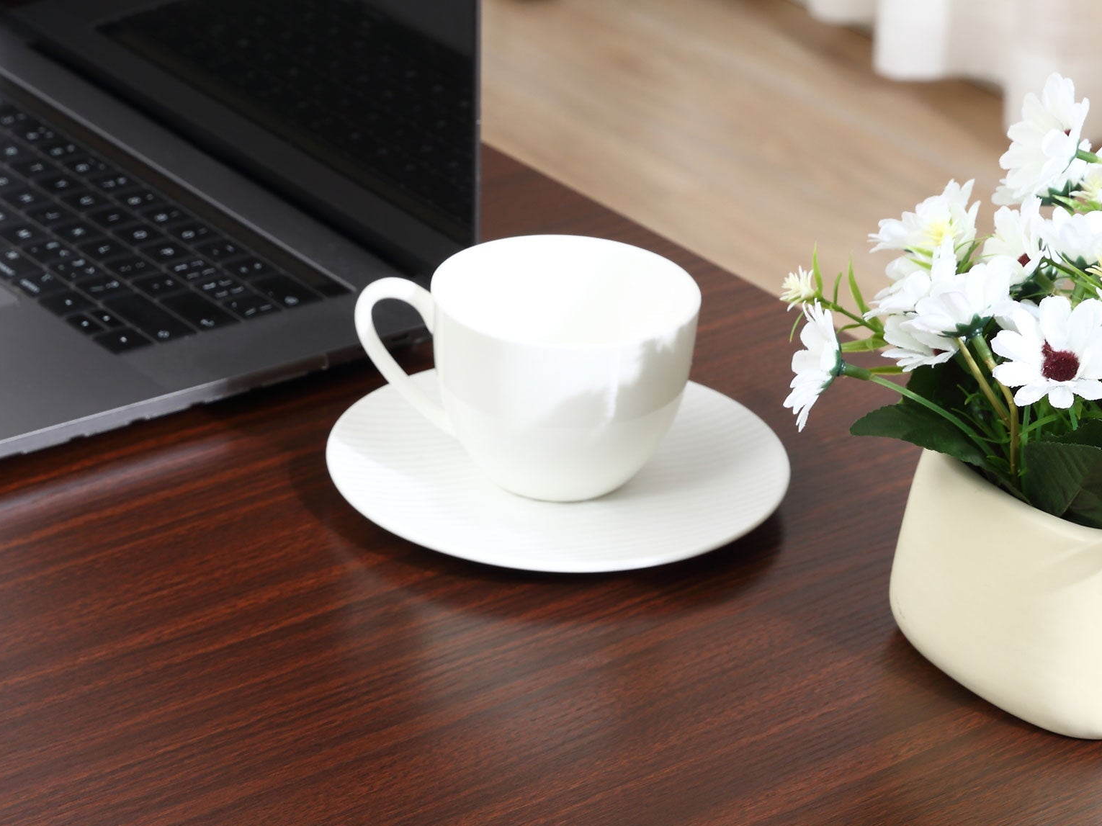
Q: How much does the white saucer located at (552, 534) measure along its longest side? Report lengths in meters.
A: 0.148m or so.
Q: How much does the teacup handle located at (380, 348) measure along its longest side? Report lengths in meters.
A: 0.056m or so.
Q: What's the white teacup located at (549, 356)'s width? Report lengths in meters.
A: I'd estimate 0.085m.
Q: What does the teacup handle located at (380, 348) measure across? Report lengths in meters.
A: Around 0.024m, I'd say.
